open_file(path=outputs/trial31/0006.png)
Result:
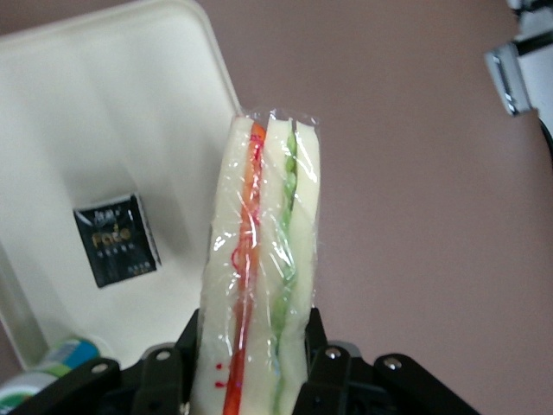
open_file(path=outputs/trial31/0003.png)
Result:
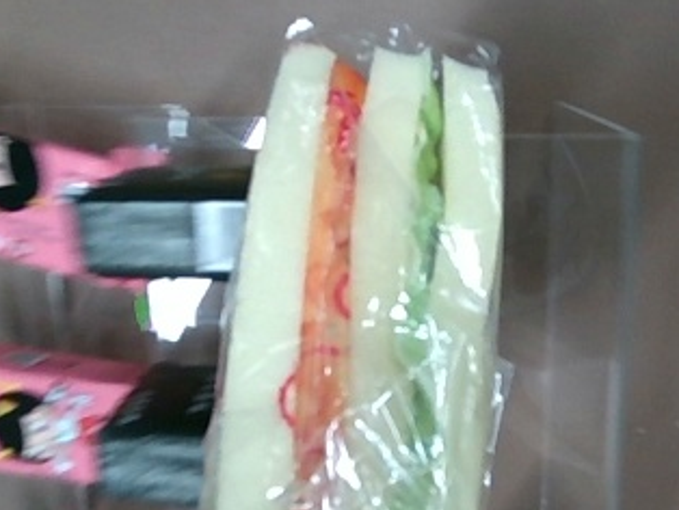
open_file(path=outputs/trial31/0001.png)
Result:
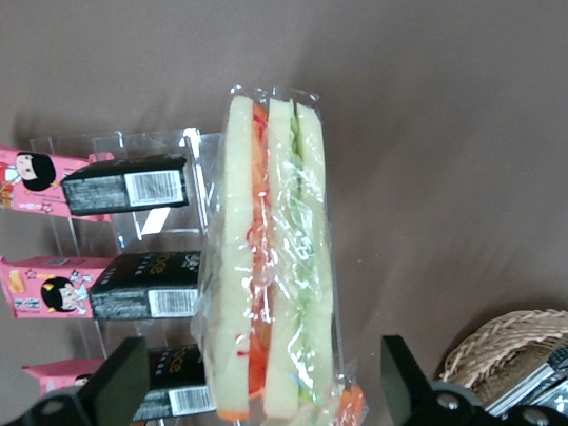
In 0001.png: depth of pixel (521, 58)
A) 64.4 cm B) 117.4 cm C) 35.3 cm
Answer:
C) 35.3 cm
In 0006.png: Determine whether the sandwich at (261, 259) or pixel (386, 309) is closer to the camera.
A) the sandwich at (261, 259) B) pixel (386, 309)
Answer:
A) the sandwich at (261, 259)
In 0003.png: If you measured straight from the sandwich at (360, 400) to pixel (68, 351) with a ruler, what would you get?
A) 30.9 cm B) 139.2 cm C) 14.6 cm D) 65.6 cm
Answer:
A) 30.9 cm
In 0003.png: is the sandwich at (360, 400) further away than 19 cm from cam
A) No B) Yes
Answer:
A) No
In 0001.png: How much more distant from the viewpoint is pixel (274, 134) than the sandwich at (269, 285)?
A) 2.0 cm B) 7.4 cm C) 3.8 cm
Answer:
C) 3.8 cm
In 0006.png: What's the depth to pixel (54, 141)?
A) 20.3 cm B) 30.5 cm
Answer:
B) 30.5 cm
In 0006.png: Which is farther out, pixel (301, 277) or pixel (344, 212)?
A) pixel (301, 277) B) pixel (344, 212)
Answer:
B) pixel (344, 212)
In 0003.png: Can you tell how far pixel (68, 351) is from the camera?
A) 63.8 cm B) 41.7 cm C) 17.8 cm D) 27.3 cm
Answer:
B) 41.7 cm
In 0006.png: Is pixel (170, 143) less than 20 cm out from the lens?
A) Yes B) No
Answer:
B) No
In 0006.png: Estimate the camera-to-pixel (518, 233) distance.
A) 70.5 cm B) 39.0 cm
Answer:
B) 39.0 cm
